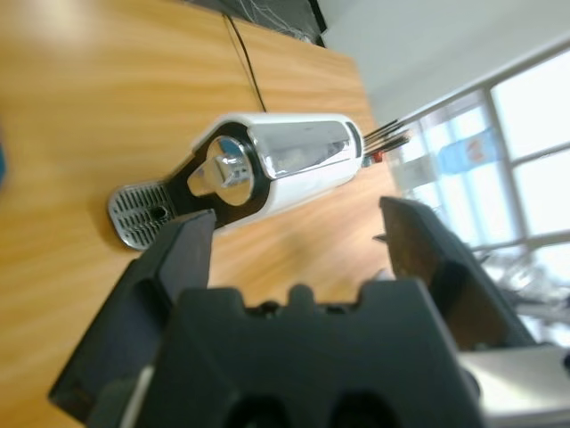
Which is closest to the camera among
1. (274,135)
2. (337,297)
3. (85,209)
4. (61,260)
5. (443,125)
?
(274,135)

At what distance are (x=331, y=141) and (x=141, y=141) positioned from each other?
10.37 inches

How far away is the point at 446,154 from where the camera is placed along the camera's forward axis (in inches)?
79.10

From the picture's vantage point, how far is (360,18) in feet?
6.925

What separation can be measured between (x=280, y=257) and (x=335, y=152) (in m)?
0.260

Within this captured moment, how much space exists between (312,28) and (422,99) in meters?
1.188

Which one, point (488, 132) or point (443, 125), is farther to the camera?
point (443, 125)

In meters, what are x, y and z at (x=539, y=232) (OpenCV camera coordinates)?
(1.690, 0.006, 1.773)

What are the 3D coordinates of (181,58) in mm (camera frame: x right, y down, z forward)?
(-185, -291, 443)

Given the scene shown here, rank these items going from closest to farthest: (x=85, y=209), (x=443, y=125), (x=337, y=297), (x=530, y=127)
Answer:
(x=85, y=209)
(x=337, y=297)
(x=530, y=127)
(x=443, y=125)

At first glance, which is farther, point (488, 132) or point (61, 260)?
point (488, 132)

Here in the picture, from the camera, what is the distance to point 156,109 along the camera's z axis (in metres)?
0.392

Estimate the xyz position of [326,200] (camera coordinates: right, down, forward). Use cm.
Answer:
(9.0, -7.9, 66.8)

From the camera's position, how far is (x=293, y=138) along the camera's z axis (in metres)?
0.256

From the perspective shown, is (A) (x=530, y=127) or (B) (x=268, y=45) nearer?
(B) (x=268, y=45)

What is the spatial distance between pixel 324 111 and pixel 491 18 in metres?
1.751

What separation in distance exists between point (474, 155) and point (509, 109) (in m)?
0.341

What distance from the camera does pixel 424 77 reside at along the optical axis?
6.264ft

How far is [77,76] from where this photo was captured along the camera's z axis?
325 mm

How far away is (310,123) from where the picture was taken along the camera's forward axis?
287 mm

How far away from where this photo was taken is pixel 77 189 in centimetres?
30.2

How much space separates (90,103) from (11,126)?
0.296 ft

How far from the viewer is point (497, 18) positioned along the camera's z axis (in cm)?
158.1
